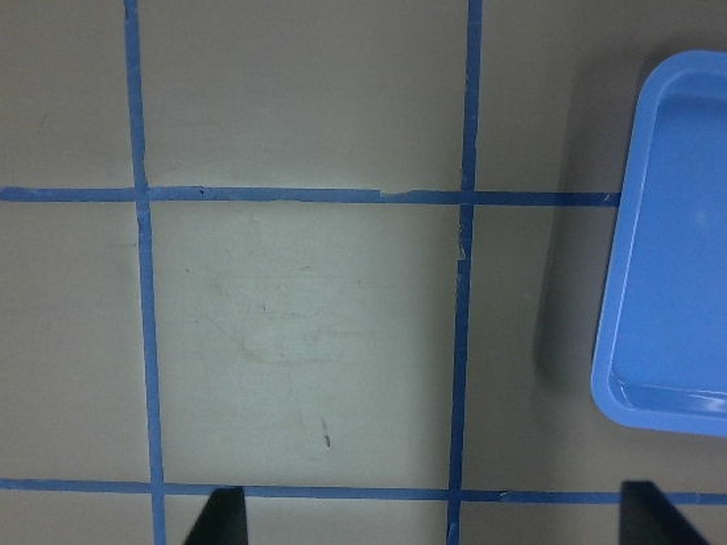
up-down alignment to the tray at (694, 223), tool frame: up by 2.5 in
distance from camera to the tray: 17.7 in
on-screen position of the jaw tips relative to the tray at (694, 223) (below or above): below
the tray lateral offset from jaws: right by 8.5 in
